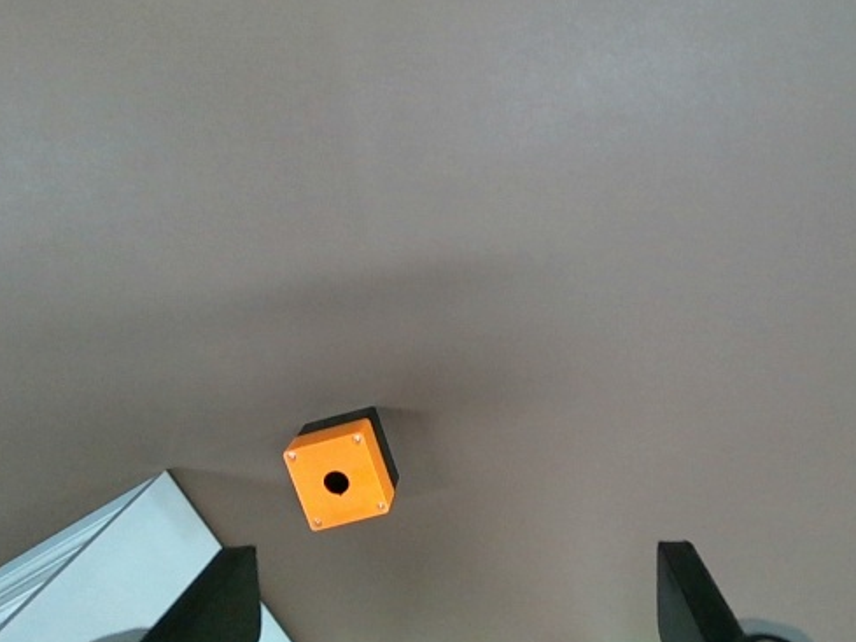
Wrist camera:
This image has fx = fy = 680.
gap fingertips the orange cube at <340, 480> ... 446 millimetres
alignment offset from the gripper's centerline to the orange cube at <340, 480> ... left: 125 millimetres, then down: 137 millimetres
